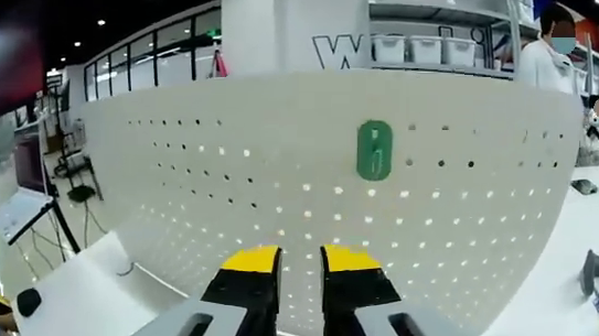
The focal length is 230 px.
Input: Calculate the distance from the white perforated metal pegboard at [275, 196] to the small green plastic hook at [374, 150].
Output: 3.7 in
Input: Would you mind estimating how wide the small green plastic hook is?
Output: 1.0 in
